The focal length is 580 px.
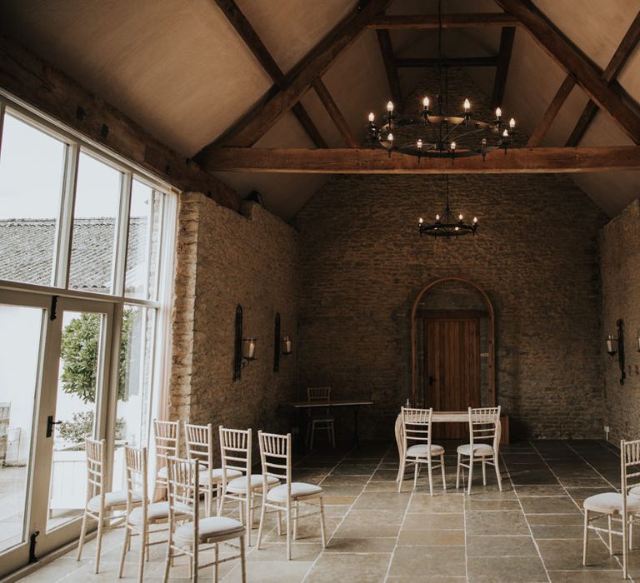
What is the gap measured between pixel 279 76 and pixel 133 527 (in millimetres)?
5086

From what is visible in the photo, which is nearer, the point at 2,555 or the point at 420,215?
the point at 2,555

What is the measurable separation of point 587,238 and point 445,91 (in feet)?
12.3

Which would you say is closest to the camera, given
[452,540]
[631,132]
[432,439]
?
[452,540]

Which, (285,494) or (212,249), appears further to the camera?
(212,249)

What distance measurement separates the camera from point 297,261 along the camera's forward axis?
1063cm

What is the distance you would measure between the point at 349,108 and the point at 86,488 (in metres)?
7.02

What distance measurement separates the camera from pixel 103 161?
5.23m

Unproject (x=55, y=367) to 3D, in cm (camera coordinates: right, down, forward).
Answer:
(-211, 61, 459)

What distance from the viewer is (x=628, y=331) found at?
861 cm

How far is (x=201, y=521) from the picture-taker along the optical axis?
378cm

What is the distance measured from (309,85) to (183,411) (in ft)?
13.4

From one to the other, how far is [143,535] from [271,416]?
17.0 feet

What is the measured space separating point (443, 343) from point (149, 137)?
6507mm

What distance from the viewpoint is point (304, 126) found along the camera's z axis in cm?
833

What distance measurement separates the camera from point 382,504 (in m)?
5.92

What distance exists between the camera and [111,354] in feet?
17.7

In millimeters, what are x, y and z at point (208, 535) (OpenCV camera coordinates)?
(-689, 1510, 3570)

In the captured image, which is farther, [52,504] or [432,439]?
[432,439]

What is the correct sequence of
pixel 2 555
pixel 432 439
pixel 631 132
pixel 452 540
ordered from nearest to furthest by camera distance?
pixel 2 555 → pixel 452 540 → pixel 631 132 → pixel 432 439

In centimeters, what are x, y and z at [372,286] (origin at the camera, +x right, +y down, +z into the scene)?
(96, -8, 1059)

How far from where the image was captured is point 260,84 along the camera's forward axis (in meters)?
6.61

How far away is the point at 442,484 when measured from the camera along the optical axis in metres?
6.68
